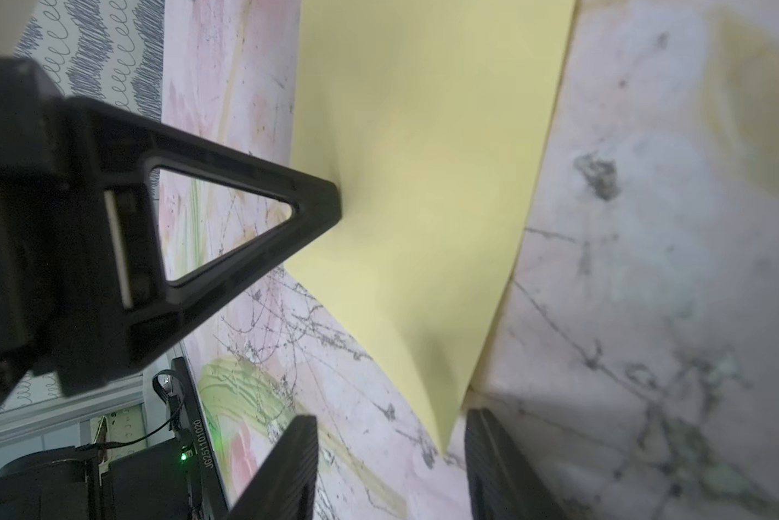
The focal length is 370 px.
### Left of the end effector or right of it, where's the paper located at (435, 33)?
right

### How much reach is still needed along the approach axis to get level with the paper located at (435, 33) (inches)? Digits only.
2.0

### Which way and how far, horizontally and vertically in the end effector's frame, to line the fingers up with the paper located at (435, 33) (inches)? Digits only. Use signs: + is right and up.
(0.5, 3.4)

